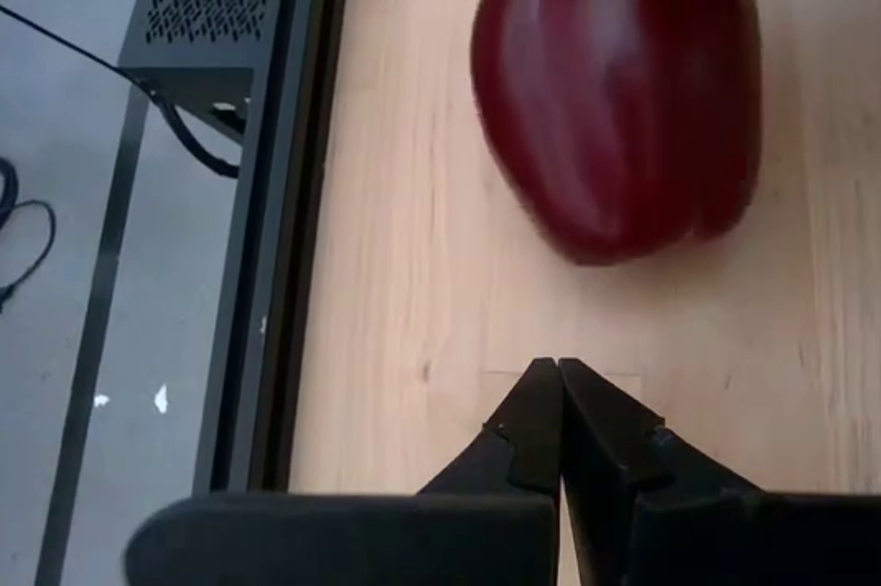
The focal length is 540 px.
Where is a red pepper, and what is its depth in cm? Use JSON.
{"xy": [623, 117], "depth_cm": 11.1}
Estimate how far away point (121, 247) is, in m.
1.296
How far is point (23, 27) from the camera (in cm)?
153.1
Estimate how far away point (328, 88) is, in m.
0.195
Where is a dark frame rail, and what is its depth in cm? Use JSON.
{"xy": [272, 242], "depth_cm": 17.0}
